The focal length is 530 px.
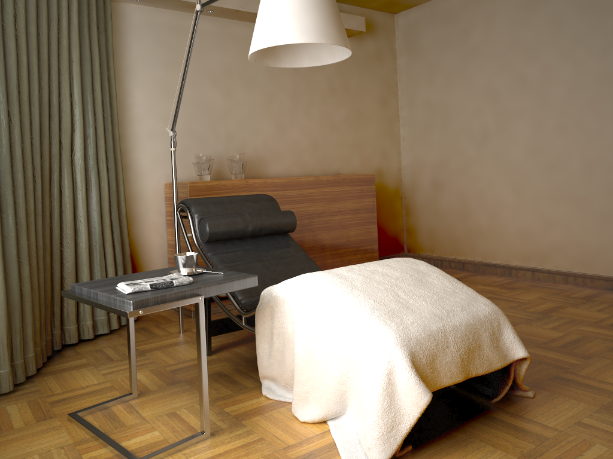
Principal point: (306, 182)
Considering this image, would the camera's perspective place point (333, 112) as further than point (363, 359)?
Yes

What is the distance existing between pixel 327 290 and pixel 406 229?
11.4 ft

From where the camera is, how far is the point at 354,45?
16.2 ft

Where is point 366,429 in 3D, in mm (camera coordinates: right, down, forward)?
(183, 762, 1625)

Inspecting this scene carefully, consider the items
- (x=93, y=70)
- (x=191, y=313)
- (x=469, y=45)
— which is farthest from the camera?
(x=469, y=45)

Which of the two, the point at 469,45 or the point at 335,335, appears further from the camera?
the point at 469,45

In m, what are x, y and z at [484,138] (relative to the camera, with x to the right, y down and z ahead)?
(1.51, -0.37, 4.49)

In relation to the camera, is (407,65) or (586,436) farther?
(407,65)

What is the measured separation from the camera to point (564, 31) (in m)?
3.90

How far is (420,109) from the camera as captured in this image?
5045 mm

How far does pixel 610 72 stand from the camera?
3.66m

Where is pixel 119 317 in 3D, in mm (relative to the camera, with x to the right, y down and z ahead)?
(-1162, 844, 3284)

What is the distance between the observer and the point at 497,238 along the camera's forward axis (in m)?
4.43

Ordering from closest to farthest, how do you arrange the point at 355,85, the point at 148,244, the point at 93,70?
the point at 93,70
the point at 148,244
the point at 355,85

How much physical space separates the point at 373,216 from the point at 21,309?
9.01ft

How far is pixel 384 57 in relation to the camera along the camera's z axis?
5.16m

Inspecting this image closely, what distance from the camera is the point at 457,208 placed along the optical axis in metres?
4.74

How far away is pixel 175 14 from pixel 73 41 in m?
1.05

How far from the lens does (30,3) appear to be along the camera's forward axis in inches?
104

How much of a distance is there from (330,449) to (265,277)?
1069 mm

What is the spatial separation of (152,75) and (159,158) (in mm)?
598

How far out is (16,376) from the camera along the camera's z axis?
7.77ft

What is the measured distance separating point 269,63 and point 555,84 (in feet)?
8.38
